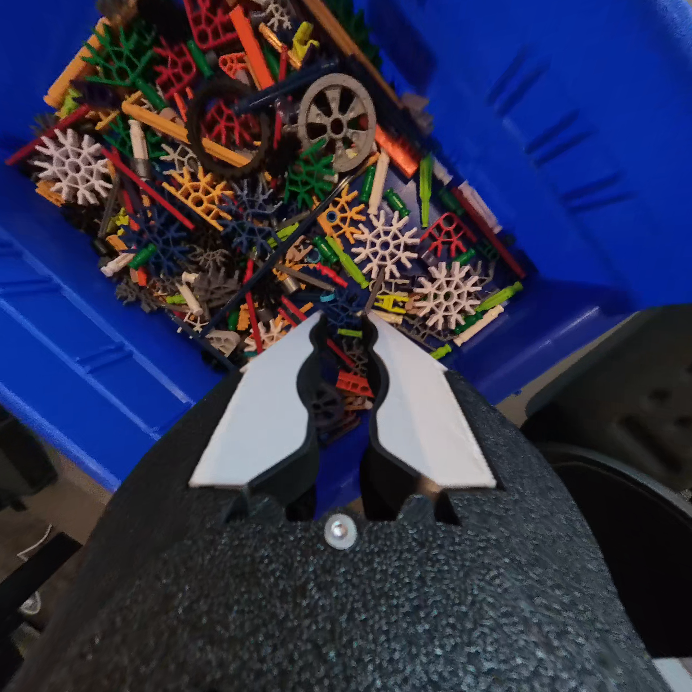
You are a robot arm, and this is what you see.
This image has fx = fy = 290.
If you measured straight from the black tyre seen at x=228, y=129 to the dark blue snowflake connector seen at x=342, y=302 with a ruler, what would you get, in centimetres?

11.3

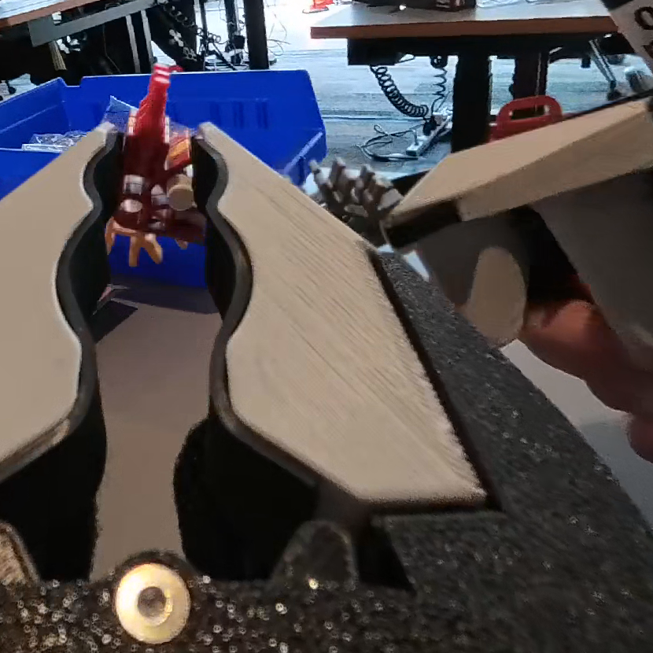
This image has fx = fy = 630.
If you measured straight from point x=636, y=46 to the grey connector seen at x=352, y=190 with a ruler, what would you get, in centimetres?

16.0

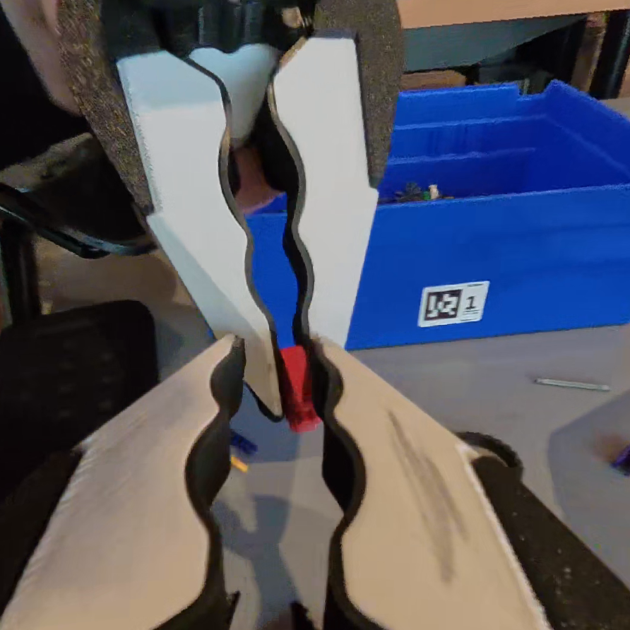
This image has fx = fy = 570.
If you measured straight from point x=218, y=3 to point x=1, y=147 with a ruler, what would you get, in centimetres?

20.3

